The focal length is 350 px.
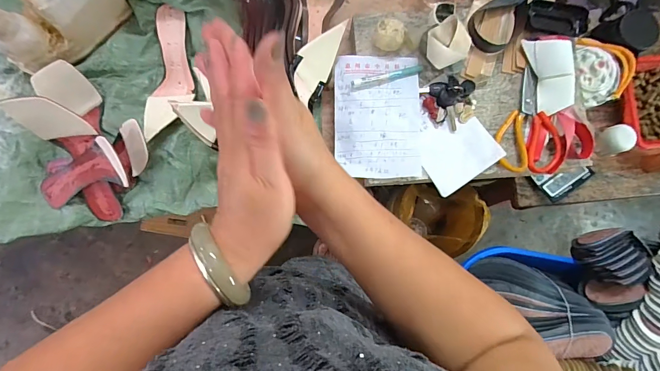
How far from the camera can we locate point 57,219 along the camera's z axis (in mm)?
604

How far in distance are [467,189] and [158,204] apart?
2.935ft

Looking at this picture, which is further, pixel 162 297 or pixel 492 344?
pixel 492 344

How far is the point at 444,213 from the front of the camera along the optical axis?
1.25m

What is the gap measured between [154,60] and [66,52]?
0.441 feet

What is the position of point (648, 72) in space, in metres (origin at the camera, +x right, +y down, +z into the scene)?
(0.826, -0.293, 0.901)

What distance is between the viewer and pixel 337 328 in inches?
8.70

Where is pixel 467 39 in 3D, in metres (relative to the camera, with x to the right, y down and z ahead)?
(0.225, -0.239, 0.568)

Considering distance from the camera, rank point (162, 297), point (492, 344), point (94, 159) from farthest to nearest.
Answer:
point (94, 159) → point (492, 344) → point (162, 297)

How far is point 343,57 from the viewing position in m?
0.61

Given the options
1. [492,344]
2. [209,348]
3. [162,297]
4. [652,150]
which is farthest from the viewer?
[652,150]

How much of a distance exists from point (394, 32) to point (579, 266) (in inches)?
24.07

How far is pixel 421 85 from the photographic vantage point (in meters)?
0.61

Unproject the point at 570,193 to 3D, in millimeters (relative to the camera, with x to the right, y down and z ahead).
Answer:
(606, 19, 879)

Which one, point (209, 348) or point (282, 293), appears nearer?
point (209, 348)

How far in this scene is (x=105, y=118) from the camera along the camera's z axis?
2.027 ft

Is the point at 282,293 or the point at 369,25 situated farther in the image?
the point at 369,25

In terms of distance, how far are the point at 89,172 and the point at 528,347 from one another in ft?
2.13

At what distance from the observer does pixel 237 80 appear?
0.26 m

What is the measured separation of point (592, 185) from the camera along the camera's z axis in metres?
0.90

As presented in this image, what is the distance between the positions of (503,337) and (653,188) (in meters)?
0.93

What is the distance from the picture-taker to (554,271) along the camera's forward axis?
29.88 inches

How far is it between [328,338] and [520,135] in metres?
0.54
